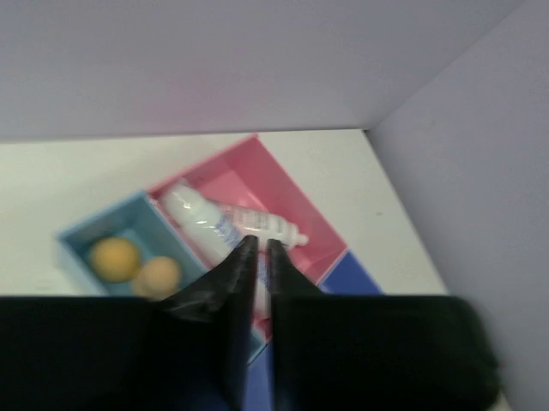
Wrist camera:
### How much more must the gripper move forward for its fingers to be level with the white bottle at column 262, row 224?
About 0.132 m

